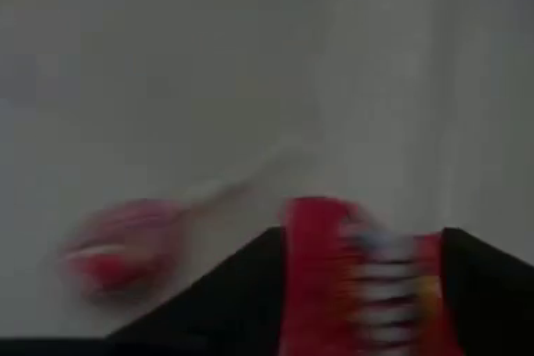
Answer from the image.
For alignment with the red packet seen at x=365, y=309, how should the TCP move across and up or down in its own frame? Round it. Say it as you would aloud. zero centimetres to the left, then two centimetres down
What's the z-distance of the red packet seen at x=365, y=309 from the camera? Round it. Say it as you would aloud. twelve centimetres
